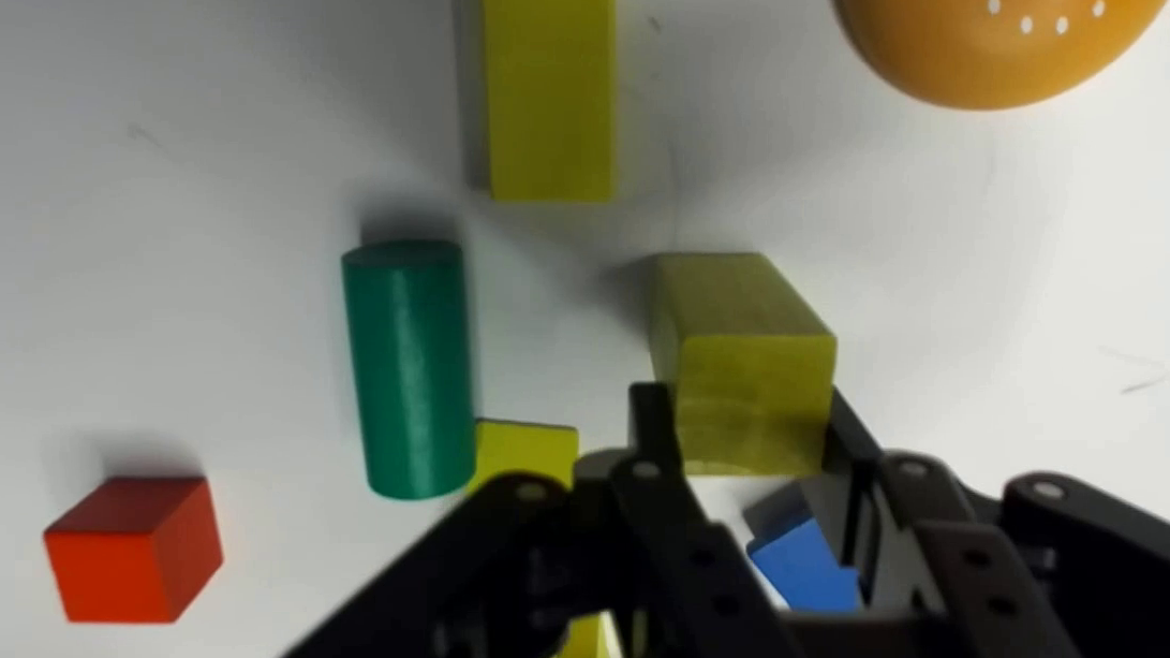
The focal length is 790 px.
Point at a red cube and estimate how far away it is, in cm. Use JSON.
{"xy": [127, 561], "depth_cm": 19.7}
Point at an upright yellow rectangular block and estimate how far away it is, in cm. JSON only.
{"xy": [757, 390], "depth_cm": 14.6}
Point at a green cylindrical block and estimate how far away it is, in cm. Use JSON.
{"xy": [411, 373], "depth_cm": 17.4}
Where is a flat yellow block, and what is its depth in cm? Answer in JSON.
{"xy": [551, 88], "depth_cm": 16.0}
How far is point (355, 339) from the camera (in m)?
0.18
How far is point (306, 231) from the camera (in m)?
0.20
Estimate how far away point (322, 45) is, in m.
0.18
